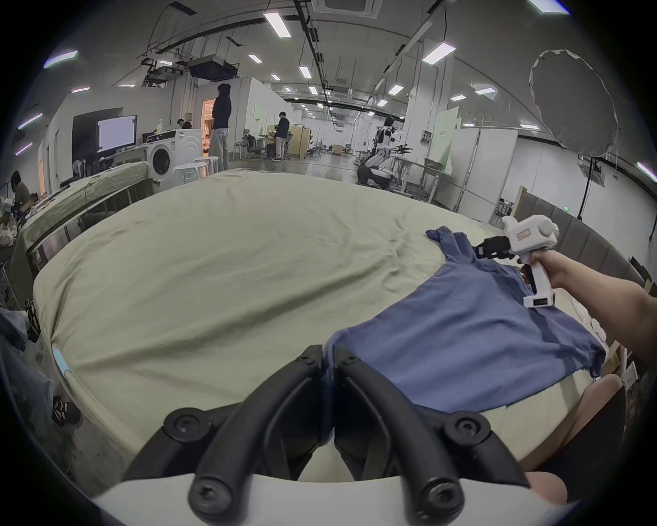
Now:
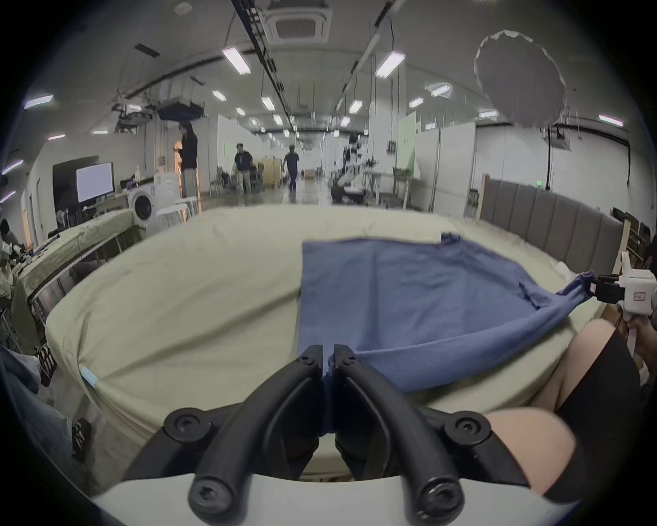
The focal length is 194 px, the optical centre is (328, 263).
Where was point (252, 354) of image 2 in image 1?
[240, 374]
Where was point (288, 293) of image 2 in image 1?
[300, 289]
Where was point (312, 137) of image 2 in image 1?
[346, 113]
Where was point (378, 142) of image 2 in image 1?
[413, 129]
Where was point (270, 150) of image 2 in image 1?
[301, 120]
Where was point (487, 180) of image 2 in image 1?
[523, 193]
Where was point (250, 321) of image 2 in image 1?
[245, 322]
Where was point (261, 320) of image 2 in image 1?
[259, 323]
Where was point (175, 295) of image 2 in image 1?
[162, 267]
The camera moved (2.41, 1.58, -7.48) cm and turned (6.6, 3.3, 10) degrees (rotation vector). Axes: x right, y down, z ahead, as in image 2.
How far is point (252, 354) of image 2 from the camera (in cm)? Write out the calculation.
Same point in image 1: (240, 374)
Lens distortion: too large to triangulate
Depth: about 19.2 cm
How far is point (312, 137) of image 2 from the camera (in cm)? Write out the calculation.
Same point in image 1: (346, 113)
Lens distortion: too large to triangulate
Depth: about 683.0 cm
